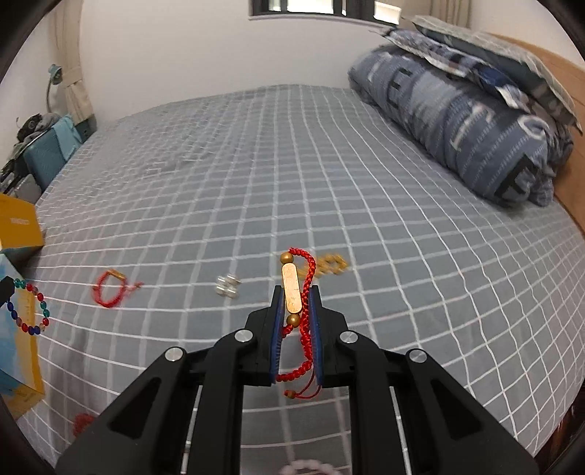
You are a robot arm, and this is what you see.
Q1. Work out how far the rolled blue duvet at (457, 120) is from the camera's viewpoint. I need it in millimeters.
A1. 371 mm

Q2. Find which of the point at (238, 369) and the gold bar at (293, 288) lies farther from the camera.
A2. The gold bar at (293, 288)

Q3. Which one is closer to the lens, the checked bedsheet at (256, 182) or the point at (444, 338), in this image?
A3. The point at (444, 338)

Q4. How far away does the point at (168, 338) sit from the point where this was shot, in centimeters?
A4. 19.3 cm

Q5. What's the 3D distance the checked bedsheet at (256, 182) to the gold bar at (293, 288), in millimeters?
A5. 337 mm

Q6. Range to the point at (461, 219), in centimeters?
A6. 32.6 cm

